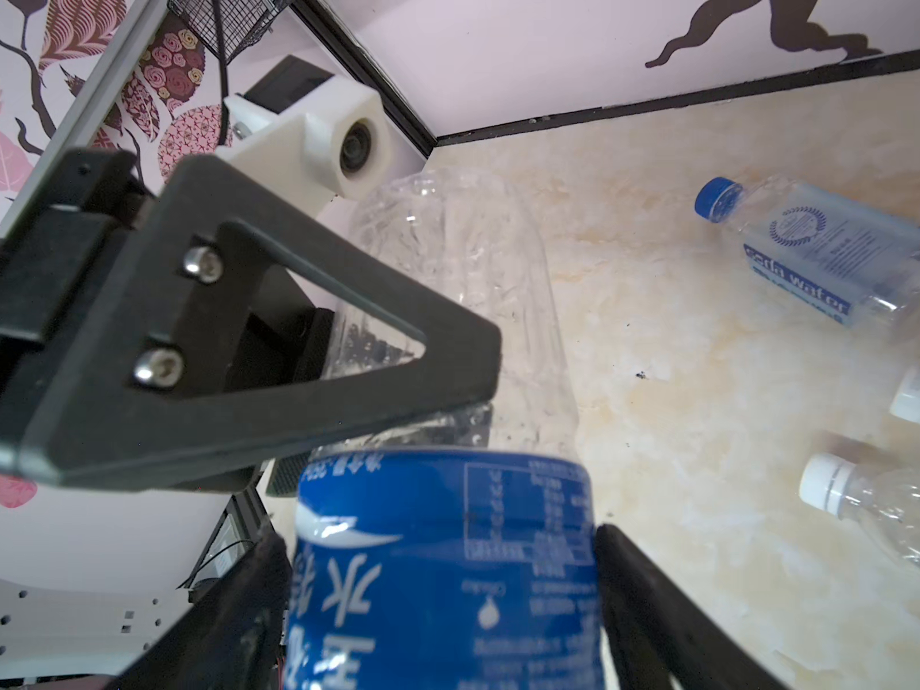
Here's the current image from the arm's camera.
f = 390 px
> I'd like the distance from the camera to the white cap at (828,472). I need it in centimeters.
22.7 cm, roughly.
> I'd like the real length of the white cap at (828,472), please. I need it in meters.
Maybe 0.031 m.
